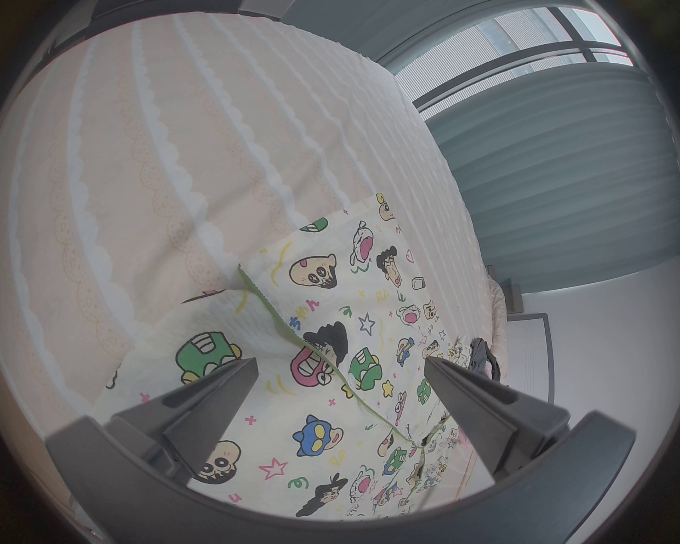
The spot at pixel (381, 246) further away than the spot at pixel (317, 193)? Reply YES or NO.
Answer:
YES.
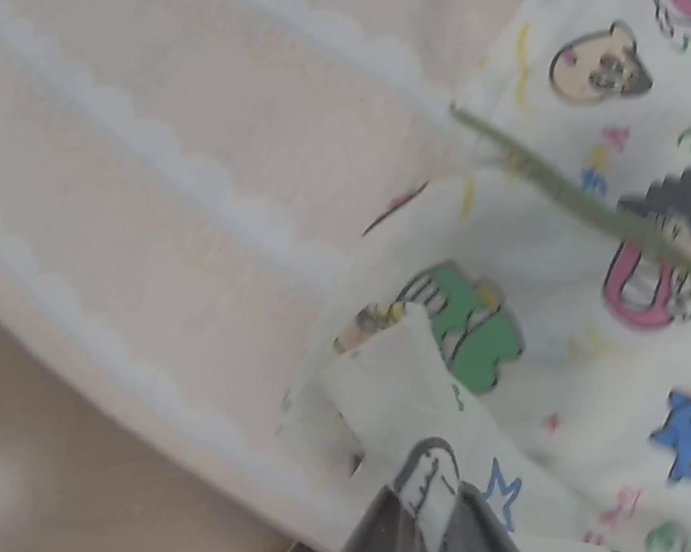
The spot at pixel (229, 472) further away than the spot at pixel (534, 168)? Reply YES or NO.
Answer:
YES.
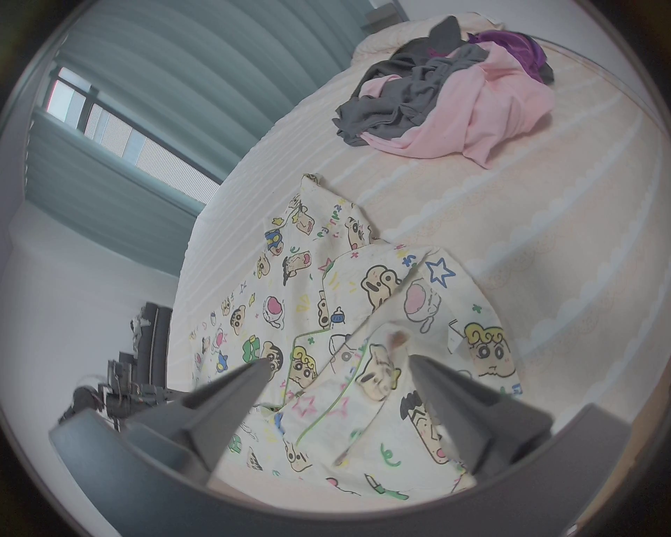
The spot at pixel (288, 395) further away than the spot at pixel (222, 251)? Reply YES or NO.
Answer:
NO.
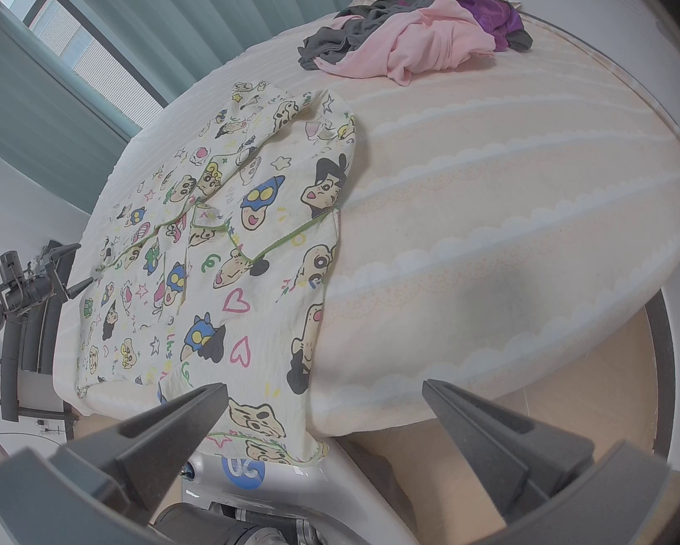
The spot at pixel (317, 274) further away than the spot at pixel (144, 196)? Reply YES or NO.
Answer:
NO.
